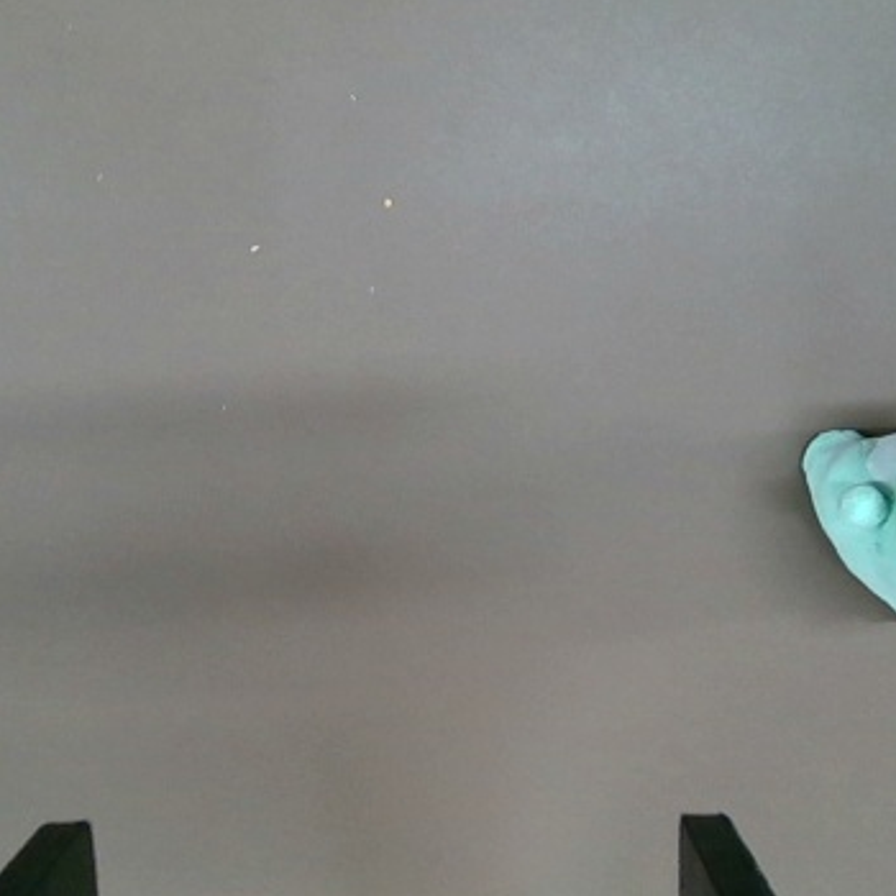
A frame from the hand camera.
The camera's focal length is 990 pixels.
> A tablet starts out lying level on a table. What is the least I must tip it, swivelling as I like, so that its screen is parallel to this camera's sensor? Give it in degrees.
12
